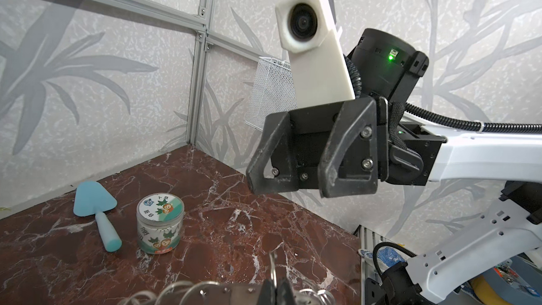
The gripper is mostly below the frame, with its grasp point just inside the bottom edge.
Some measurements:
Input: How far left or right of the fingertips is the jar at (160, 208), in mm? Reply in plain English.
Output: The left/right gap between the gripper fingers and the jar at (160, 208) measures 228 millimeters left.
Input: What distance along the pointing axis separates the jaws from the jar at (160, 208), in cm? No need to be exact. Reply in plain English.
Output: Moving straight along its axis, the tool tip reaches the level of the jar at (160, 208) after 28 centimeters.
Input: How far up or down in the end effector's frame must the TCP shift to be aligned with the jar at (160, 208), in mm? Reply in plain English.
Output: In the gripper's own frame, the vertical correction needed to align with the jar at (160, 208) is 156 millimeters down.
